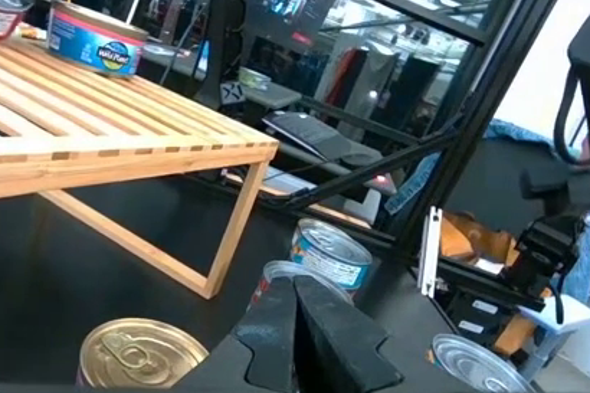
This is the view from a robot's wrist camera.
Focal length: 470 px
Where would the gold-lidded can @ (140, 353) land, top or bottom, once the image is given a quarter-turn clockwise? top
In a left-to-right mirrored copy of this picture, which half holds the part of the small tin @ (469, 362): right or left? left
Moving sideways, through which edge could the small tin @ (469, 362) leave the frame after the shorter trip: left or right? right
